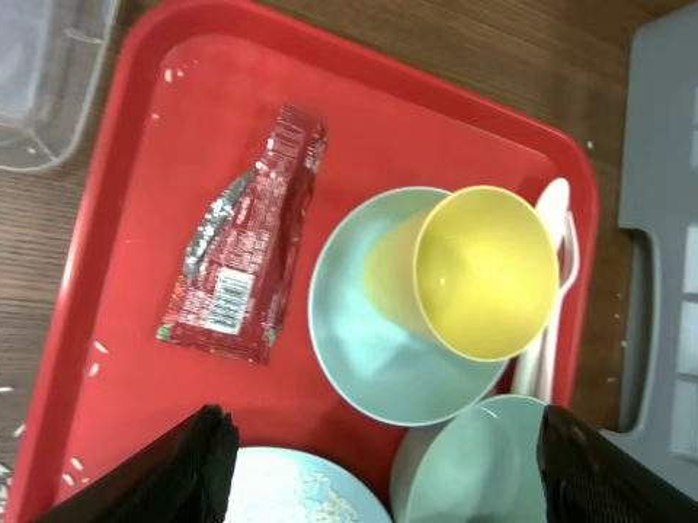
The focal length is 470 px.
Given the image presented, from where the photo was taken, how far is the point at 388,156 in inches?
11.10

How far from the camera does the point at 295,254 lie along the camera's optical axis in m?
0.262

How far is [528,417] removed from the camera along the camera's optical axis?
0.272 meters

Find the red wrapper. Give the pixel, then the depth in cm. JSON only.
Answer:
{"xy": [245, 238], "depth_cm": 24.5}

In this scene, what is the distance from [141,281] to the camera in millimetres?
239

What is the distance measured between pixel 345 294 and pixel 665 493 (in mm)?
212

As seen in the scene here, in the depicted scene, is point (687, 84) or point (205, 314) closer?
point (205, 314)

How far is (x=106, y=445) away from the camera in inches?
9.16

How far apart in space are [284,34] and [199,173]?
88 mm

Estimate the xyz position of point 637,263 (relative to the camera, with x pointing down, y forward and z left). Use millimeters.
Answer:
(2, 343, -221)

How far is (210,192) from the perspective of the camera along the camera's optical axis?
250 mm

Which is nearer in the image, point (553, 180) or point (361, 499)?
point (361, 499)

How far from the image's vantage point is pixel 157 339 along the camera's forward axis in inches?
9.46

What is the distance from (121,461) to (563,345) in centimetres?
27.3

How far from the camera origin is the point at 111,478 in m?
0.067

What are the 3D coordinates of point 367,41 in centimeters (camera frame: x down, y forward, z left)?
(-13.2, 28.3, -1.1)

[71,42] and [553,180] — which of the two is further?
[553,180]

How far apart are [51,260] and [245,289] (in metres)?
0.088
